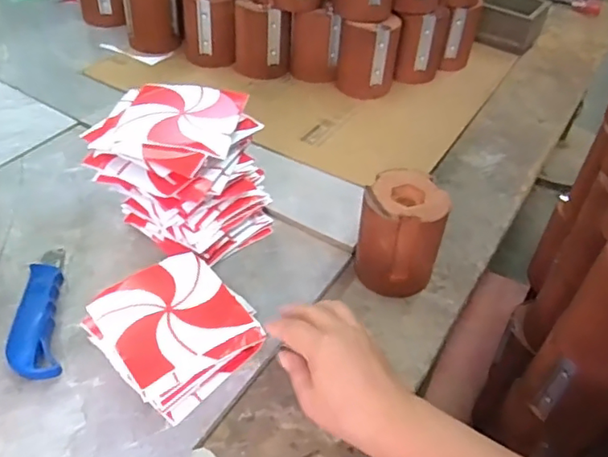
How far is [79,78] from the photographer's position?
2.606 ft

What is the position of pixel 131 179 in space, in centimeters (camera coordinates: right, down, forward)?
(-15.2, -4.3, 49.8)

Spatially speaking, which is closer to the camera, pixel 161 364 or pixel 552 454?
pixel 161 364

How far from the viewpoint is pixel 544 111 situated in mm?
825

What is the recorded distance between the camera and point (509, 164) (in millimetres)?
721

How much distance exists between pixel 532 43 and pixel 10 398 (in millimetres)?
942

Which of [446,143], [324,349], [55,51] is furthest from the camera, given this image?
[55,51]

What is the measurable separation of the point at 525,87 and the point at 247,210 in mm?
544

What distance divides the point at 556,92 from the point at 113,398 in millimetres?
754

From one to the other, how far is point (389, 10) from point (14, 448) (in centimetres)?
66.1

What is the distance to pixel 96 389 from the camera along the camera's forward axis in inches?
17.67

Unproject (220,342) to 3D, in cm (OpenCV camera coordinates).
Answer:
(-6.5, 9.0, 44.4)

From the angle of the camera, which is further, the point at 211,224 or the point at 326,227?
the point at 326,227

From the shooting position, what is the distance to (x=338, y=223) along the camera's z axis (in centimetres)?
60.0

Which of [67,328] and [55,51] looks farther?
[55,51]

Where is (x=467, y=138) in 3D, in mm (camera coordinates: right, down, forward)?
(222, -122, 765)

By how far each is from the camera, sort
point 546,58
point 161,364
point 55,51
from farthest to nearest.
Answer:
point 546,58 → point 55,51 → point 161,364

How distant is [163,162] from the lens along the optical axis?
1.574 feet

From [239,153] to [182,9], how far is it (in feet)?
1.310

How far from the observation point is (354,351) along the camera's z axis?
38.7 cm

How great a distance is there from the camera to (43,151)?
669mm

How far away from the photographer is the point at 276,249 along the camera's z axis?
1.879 feet

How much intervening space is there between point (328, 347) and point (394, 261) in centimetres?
16.6
